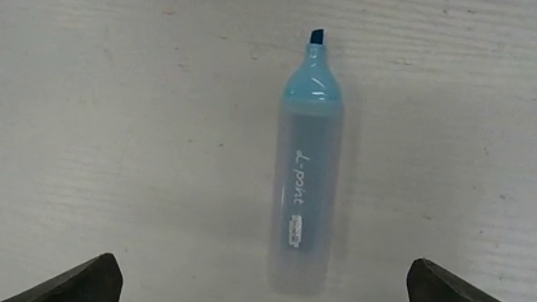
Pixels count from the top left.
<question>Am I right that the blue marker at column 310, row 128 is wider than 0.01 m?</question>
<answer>Yes.</answer>
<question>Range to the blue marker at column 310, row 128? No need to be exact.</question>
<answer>It's roughly 19 cm from the lens.</answer>
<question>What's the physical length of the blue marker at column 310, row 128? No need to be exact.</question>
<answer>11 cm.</answer>
